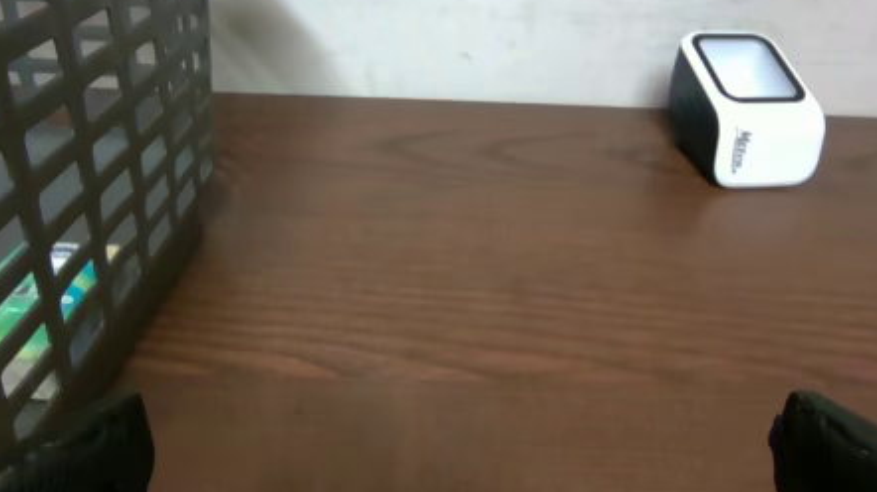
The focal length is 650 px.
How distant is the green packet @ (18, 306) from the gripper fingertips?
Options: 18.7 cm | 32.4 cm | 97.3 cm | 56.1 cm
Answer:
18.7 cm
